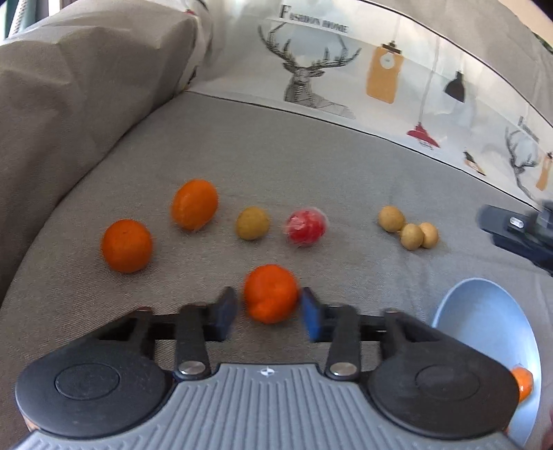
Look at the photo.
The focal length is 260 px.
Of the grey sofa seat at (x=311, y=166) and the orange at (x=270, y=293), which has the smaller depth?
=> the orange
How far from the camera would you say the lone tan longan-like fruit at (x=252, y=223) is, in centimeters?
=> 19.9 centimeters
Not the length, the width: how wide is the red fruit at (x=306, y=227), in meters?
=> 0.034 meters
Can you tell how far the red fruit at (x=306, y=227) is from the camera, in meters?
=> 0.199 meters
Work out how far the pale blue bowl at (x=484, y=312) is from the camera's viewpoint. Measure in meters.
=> 0.188 meters
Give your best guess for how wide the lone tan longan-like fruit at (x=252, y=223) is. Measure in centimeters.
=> 2.7 centimeters
